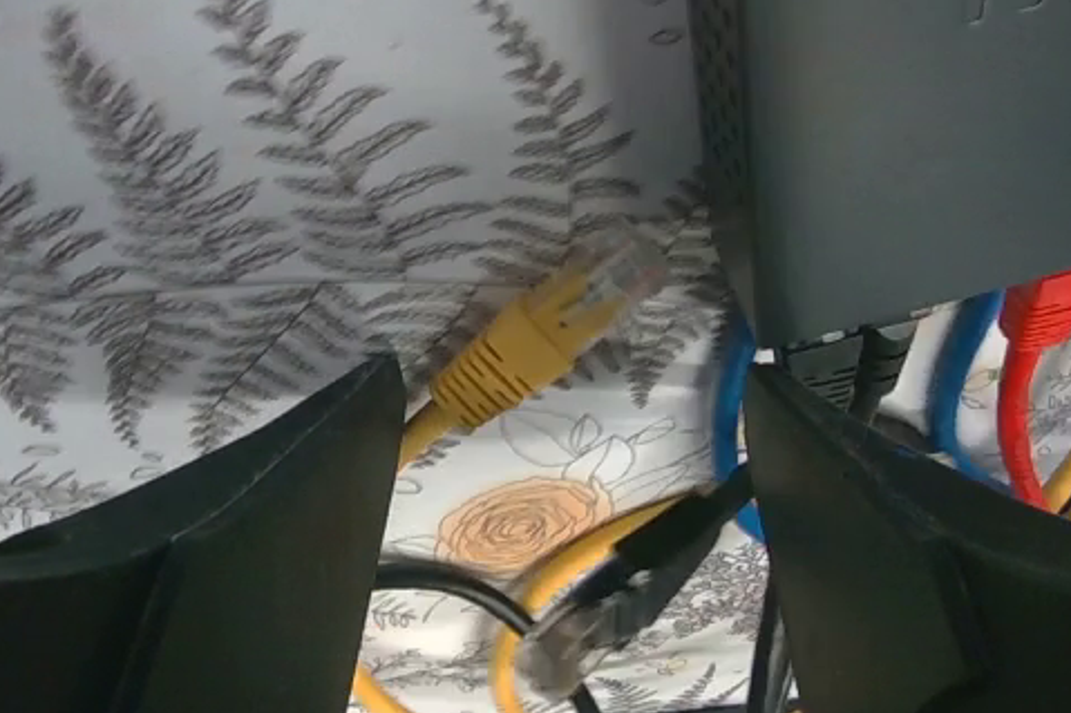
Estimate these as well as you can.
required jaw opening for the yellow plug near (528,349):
1.4 centimeters
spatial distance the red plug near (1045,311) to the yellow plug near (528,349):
9.2 centimeters
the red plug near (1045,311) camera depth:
15.5 centimeters
